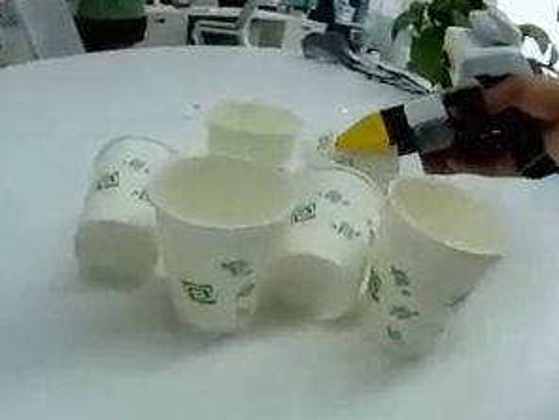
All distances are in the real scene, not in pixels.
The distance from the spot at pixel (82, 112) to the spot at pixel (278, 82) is 39.2 centimetres.
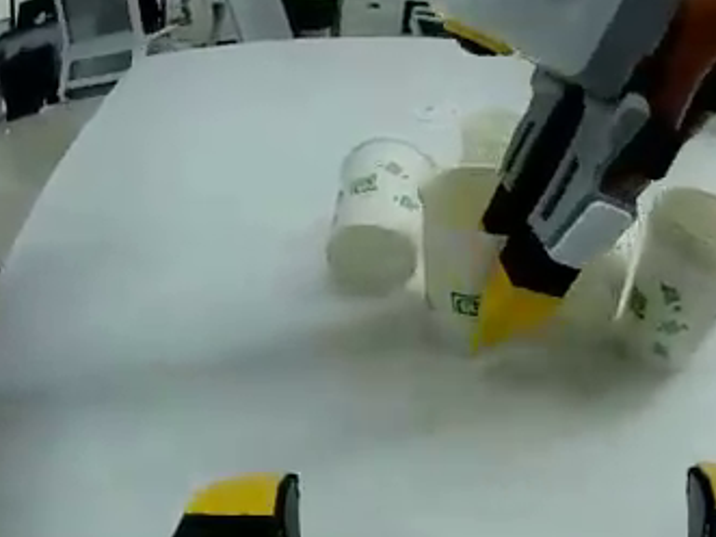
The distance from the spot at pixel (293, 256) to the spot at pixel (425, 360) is 12.5 centimetres.
